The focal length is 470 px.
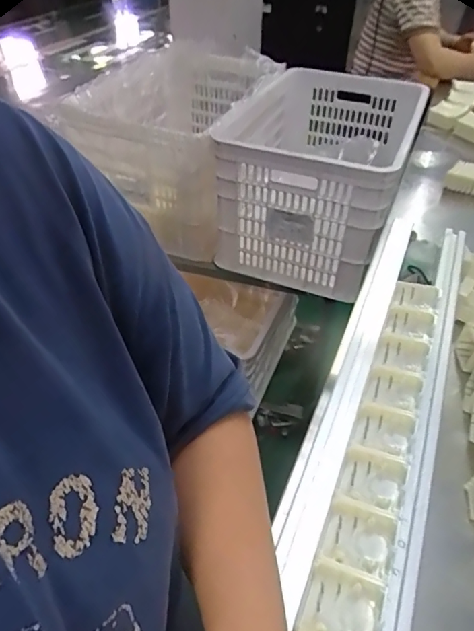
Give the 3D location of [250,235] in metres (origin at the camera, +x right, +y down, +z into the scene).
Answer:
(0.030, -0.176, 1.024)

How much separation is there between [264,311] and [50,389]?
117.6cm

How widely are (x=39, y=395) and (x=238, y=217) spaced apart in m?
0.86

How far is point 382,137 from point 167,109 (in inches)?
26.88

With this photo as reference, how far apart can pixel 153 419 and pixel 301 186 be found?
74.4 centimetres

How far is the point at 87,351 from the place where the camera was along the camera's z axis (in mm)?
218

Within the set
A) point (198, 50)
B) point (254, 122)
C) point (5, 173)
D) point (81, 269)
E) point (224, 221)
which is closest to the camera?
point (5, 173)

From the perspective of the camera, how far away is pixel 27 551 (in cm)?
17.8

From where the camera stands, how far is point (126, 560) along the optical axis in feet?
0.71

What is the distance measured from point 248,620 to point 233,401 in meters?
0.13

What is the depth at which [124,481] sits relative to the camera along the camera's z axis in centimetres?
21.9

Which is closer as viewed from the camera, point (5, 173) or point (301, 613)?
point (5, 173)

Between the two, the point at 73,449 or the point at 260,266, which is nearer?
the point at 73,449

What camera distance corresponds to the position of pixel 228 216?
102.5cm

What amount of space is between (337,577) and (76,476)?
0.22 m

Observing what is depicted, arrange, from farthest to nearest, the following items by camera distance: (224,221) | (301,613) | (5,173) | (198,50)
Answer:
(198,50) → (224,221) → (301,613) → (5,173)

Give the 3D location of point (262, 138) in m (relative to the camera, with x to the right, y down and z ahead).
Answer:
(0.068, -0.462, 1.217)

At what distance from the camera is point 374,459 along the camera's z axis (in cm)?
39.8

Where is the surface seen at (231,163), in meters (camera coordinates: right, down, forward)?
(-0.010, -0.304, 0.933)

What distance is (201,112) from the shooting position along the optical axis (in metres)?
1.41

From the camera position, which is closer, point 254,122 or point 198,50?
point 254,122

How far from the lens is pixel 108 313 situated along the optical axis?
0.23 meters

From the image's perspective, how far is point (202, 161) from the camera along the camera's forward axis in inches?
37.57
